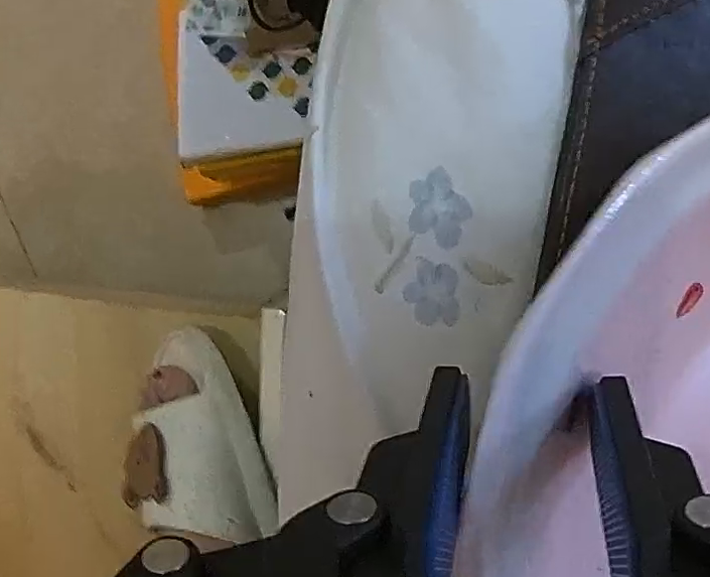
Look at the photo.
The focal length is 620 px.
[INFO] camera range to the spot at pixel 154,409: 401 mm.
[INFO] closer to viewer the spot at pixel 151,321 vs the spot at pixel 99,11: The spot at pixel 151,321.
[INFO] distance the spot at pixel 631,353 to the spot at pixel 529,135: 54 mm.
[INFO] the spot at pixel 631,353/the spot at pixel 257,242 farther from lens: The spot at pixel 257,242.
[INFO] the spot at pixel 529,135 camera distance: 133 mm.
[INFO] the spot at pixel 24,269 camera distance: 591 mm.
